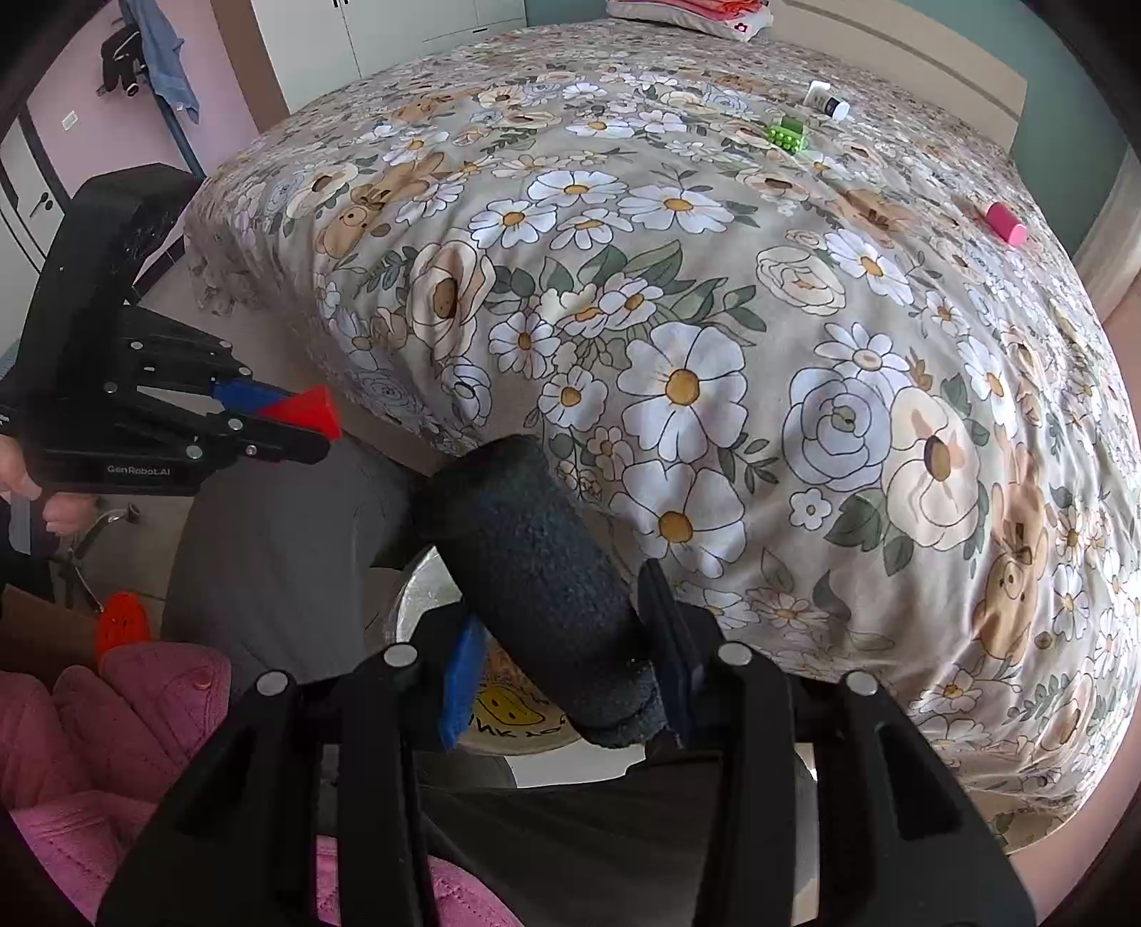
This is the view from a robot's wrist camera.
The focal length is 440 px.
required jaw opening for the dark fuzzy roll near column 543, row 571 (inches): 1.2
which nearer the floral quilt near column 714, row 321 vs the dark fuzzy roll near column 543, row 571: dark fuzzy roll
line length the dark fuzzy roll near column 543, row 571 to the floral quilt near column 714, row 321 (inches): 7.6
